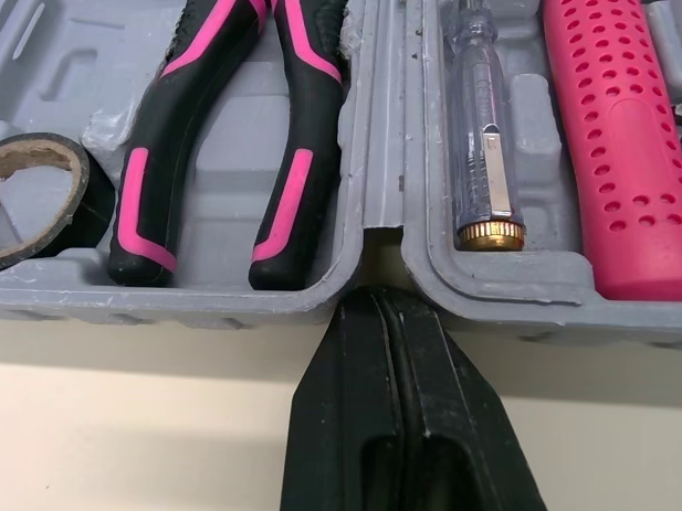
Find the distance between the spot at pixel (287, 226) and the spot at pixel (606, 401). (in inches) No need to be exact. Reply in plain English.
The distance is about 3 in.
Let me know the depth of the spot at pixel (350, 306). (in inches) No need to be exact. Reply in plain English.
Looks like 3 in.
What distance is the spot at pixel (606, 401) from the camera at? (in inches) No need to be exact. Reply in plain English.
It's roughly 3 in from the lens.
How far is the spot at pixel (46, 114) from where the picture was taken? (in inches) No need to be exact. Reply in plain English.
Roughly 5 in from the viewpoint.
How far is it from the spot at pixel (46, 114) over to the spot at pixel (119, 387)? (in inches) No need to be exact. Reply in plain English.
Looks like 3 in.
